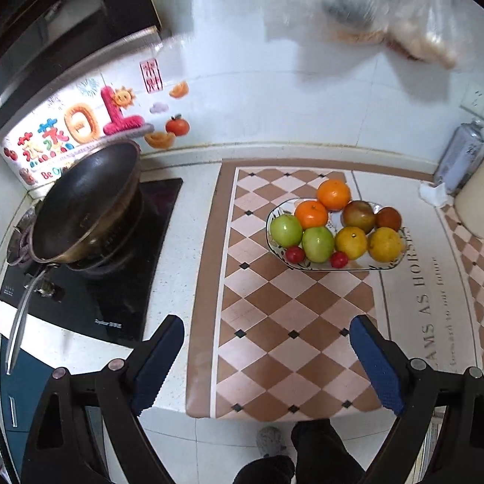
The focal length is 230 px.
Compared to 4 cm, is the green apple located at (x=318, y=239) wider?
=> Yep.
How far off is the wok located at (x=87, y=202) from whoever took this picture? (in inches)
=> 16.1 in.
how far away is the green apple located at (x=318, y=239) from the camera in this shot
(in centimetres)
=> 35.4 cm.
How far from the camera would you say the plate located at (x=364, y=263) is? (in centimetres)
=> 38.3 cm.
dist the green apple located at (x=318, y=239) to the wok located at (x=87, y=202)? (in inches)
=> 20.4 in.
